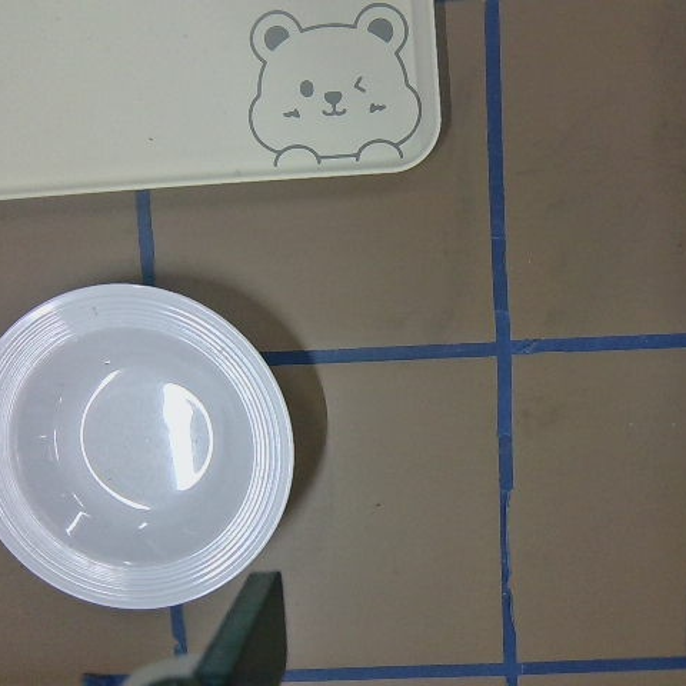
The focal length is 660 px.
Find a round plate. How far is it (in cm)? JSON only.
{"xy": [265, 472], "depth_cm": 45.2}
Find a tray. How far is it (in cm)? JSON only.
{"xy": [145, 85], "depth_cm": 44.4}
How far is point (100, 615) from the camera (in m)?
0.49
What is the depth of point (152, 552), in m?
0.47
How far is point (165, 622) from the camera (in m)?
0.49
